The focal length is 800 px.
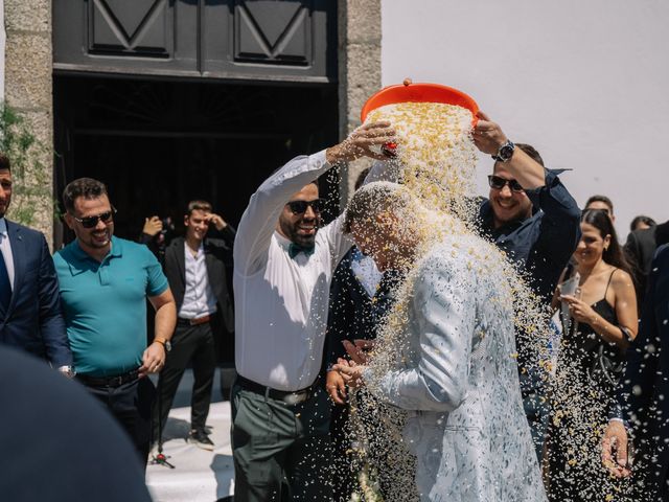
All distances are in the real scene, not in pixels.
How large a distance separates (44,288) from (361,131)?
1532 millimetres

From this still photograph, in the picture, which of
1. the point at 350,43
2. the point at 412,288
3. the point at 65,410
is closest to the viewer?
the point at 65,410

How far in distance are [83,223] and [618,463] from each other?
237 cm

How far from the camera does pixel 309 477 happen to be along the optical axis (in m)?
3.16

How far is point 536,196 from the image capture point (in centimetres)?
264

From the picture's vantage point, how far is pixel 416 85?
3.02m

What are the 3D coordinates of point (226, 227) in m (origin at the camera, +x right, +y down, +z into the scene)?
(-0.81, -0.18, 6.00)

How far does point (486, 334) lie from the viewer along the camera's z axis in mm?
2270

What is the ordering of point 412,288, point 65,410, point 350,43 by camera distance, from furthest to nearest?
point 350,43, point 412,288, point 65,410

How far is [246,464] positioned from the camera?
305 cm

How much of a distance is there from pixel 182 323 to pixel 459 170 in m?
3.36

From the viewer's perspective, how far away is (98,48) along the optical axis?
5.45 meters

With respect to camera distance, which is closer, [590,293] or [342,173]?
[590,293]

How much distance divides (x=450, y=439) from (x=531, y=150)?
1264 millimetres

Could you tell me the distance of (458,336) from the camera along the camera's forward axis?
85.6 inches

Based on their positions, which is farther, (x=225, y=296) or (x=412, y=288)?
(x=225, y=296)

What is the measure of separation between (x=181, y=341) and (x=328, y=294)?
260 cm

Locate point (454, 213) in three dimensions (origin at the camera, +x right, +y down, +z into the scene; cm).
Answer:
(41, -13, 273)

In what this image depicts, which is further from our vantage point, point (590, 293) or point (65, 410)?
point (590, 293)

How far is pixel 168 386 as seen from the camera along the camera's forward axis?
214 inches

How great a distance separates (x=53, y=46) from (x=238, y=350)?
10.5ft

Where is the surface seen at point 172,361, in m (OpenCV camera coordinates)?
(-1.10, 0.75, 5.47)

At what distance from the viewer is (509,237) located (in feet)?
9.75
